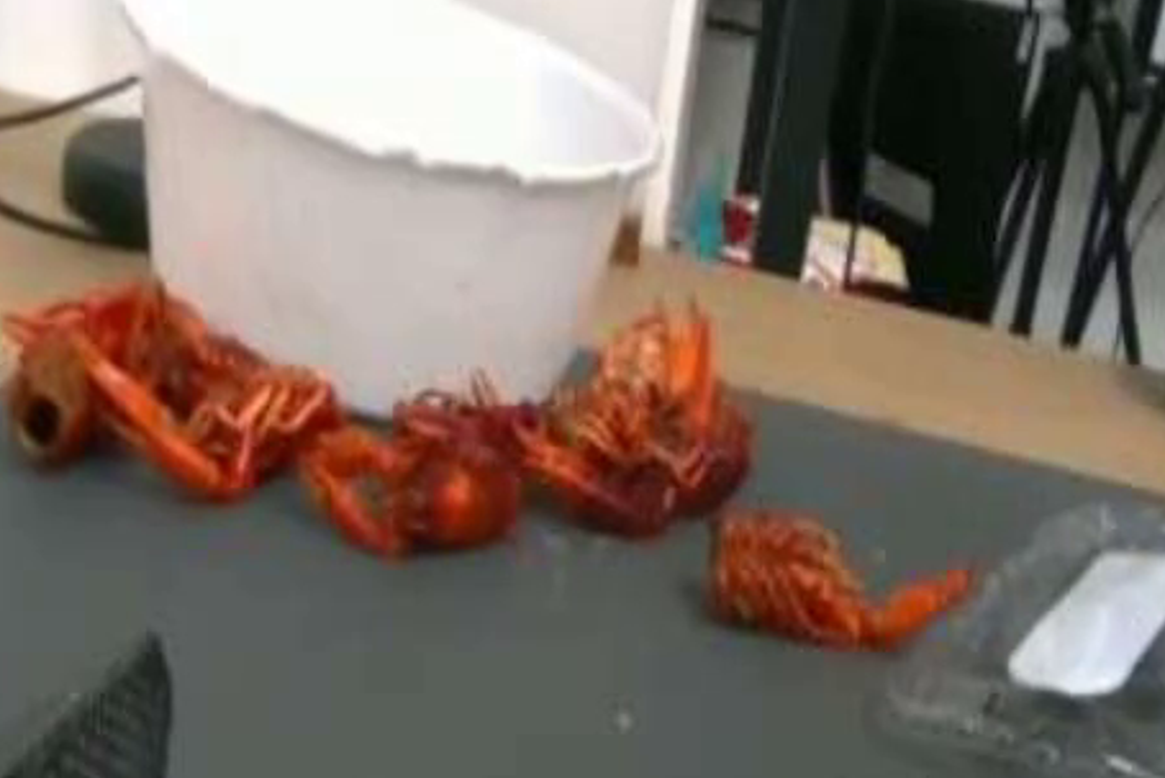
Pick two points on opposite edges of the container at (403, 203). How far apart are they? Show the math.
Actual span ≈ 17.9 cm
Edge pixels: (146, 98), (597, 283)
Apparent span = √((597 - 146)² + (283 - 98)²) = 487 px
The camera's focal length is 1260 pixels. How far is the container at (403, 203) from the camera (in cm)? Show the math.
Distance from the camera = focal length × actual span / apparent span = 1260 × 17.9 / 487 = 46.3 cm
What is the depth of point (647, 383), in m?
0.512
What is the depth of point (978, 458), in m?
0.600
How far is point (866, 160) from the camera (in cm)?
261.9
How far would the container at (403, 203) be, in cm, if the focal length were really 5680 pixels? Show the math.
Distance from the camera = focal length × actual span / apparent span = 5680 × 17.9 / 487 = 208.8 cm
